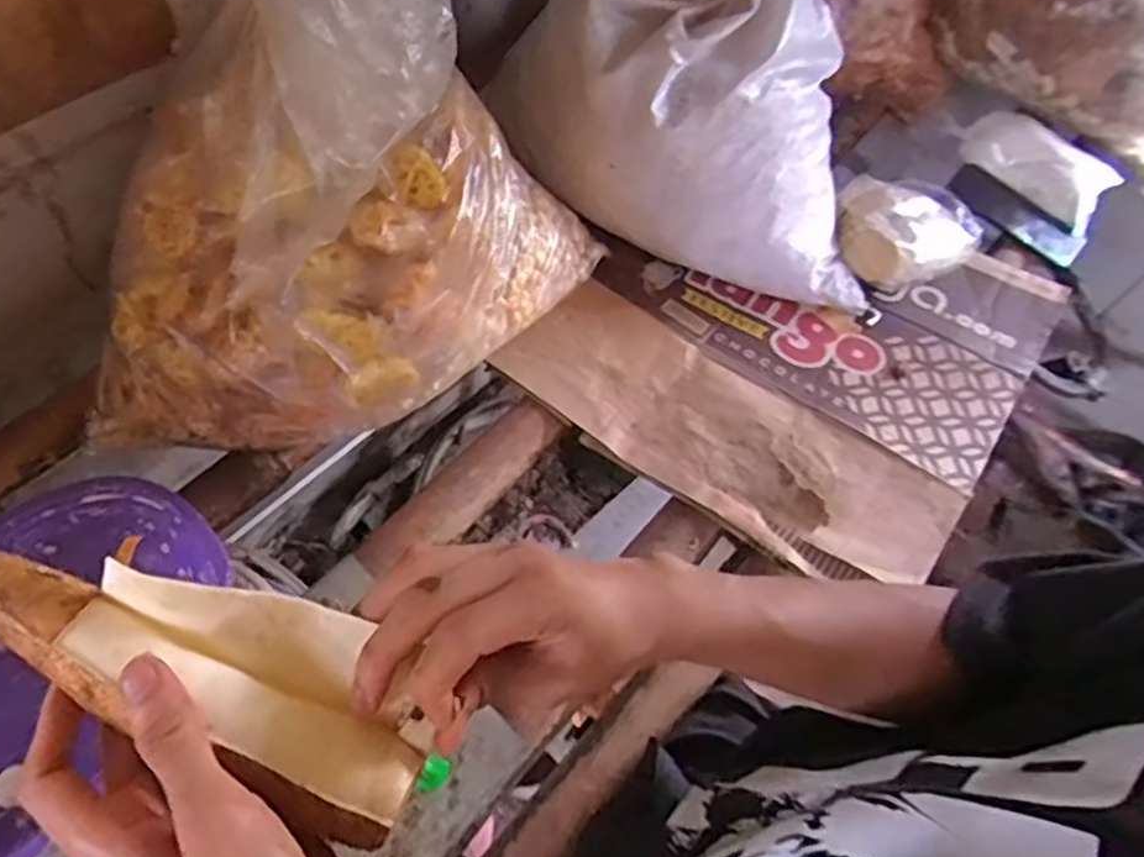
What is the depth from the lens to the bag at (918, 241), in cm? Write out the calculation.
Edge pixels: (837, 234), (982, 234)
Real span parallel to the image plane ≈ 16.1 cm
Span in pixels = 982 - 837 = 145 px
Focal length ≈ 780 px
Depth = focal length * real span / span in pixels = 780 * 16.1 / 145 = 86.6 cm
